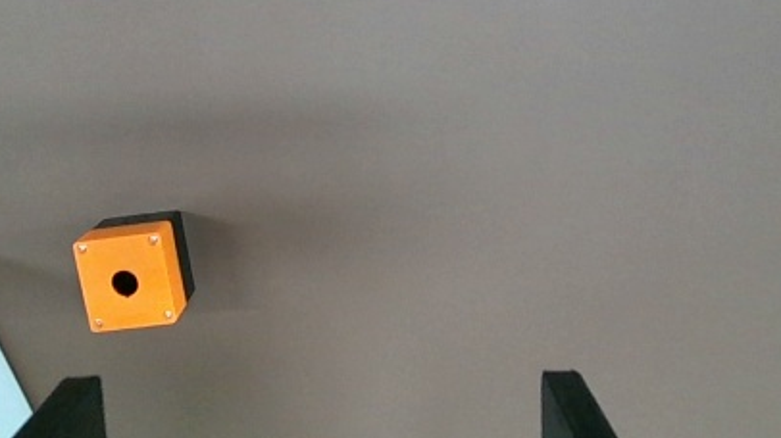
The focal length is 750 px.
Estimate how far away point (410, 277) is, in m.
0.657
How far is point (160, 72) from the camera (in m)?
0.628
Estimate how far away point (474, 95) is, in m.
0.628
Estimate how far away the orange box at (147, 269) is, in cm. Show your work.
Actual size ~ 8.6 cm
Edge pixels: (80, 281), (188, 263)
Size in pixels = sqrt((188 - 80)**2 + (281 - 263)**2) = 109 px
Distance = focal length * actual size / size in pixels = 750 * 8.6 / 109 = 59.2 cm
